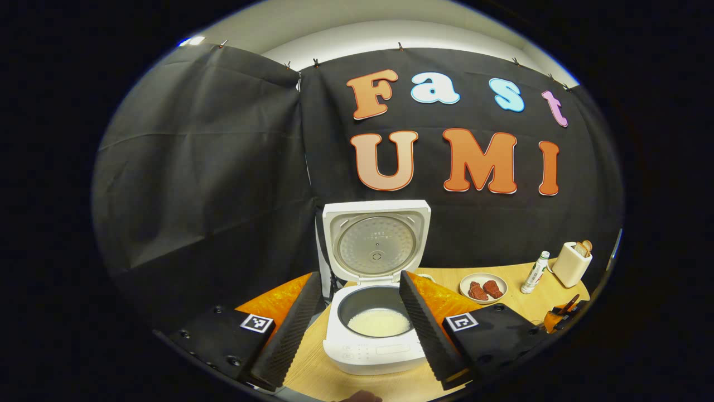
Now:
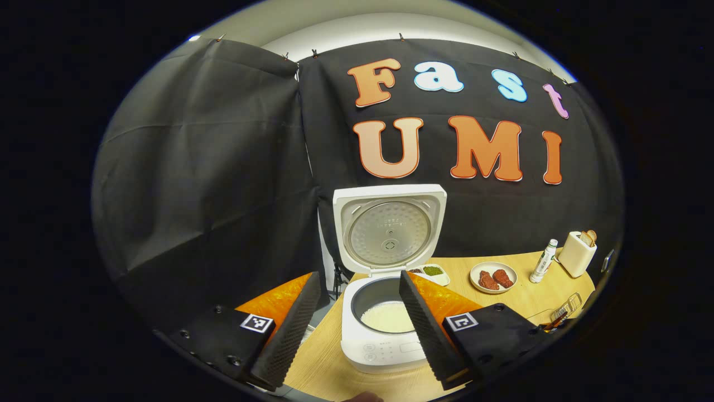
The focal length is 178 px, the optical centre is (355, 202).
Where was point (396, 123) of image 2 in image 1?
[391, 136]
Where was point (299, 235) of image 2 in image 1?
[296, 242]
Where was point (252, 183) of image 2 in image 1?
[253, 192]
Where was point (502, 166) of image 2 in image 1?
[496, 178]
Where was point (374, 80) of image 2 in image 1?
[372, 92]
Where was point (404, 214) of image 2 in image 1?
[389, 228]
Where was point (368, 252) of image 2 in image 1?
[356, 261]
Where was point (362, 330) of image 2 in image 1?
[348, 334]
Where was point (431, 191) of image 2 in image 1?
[416, 207]
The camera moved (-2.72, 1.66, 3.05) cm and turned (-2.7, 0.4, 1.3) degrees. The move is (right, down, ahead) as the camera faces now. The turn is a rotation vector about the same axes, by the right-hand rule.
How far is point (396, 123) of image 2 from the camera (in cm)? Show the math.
Same point in image 1: (391, 136)
Lens distortion: too large to triangulate
Estimated depth ≈ 70.1 cm
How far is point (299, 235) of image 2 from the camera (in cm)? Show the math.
Same point in image 1: (296, 242)
Lens distortion: too large to triangulate
Estimated depth ≈ 86.8 cm
